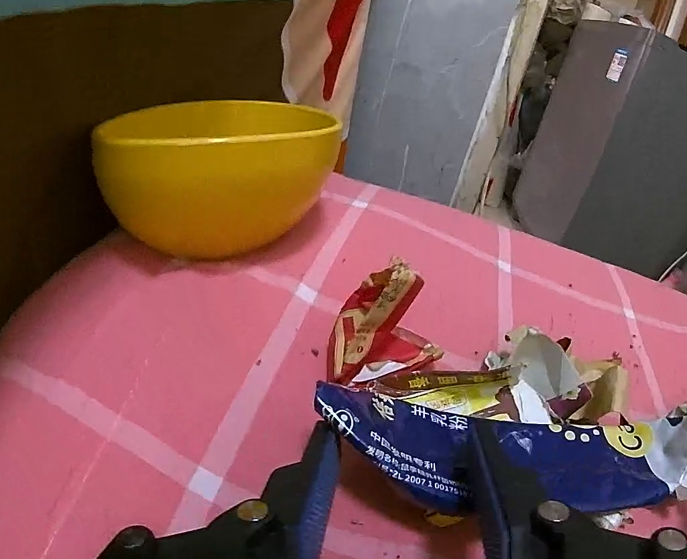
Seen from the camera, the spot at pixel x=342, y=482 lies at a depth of 5 in.
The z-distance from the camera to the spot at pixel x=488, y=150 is 25 in.
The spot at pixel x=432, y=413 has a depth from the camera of 5 in.
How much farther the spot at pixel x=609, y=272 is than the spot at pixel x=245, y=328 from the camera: 5 in.
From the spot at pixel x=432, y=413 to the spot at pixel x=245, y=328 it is 3 in.
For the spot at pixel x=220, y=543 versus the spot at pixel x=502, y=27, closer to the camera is the spot at pixel x=220, y=543.
